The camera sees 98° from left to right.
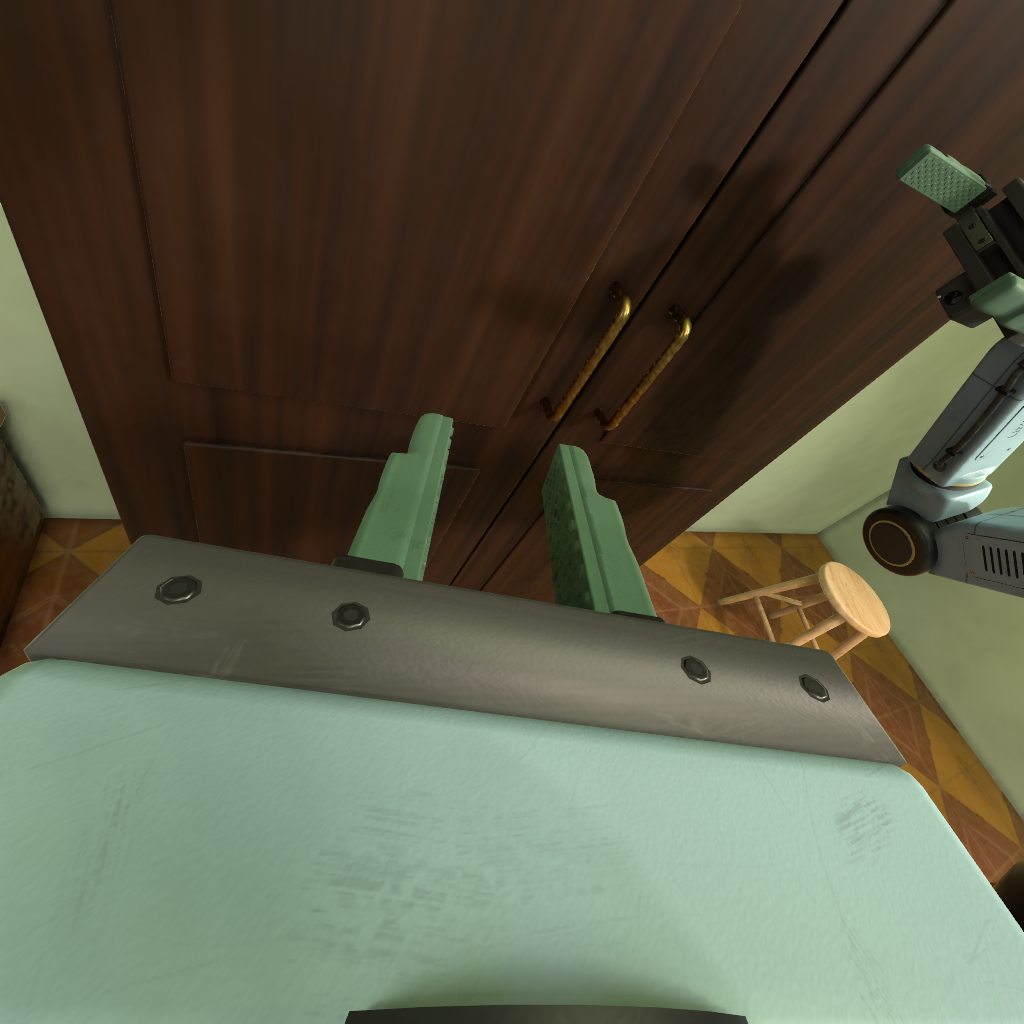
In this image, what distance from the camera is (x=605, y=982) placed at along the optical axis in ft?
0.118

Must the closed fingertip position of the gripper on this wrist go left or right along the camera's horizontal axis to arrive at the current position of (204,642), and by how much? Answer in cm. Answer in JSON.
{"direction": "left", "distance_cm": 3.1}

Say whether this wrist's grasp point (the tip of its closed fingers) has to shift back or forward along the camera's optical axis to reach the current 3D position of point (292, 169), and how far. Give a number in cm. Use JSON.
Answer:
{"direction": "forward", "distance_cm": 14.4}

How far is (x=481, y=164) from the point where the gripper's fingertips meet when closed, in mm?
288

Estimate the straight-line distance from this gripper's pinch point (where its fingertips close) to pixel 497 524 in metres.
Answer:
0.611

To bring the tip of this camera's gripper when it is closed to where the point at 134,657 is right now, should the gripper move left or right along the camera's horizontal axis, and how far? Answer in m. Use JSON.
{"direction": "left", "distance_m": 0.036}

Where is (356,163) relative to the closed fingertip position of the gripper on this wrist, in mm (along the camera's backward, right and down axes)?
(-150, -102, -219)

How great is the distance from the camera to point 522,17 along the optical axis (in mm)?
265

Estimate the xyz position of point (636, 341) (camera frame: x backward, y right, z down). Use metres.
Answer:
(-0.503, 0.142, -0.194)

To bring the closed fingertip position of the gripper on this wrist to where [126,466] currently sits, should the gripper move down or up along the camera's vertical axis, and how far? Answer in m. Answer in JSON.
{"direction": "up", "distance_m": 0.029}

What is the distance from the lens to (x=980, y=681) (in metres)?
2.088

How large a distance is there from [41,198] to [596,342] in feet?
1.460

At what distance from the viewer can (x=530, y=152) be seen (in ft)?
1.057

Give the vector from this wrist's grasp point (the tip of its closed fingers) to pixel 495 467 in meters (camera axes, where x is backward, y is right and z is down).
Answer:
(-0.477, -0.019, -0.044)

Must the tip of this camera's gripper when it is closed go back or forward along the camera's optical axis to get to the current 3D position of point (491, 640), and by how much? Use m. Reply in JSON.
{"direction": "back", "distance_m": 0.091}

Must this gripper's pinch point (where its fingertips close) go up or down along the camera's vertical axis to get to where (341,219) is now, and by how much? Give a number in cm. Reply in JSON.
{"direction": "up", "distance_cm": 19.7}

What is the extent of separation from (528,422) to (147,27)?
422 millimetres

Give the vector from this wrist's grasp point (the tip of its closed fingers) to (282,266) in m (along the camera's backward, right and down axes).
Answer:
(-0.191, -0.174, -0.171)

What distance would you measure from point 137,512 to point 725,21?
70.8 cm

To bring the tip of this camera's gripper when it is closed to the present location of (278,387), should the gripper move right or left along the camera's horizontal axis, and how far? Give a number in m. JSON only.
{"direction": "left", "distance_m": 0.222}
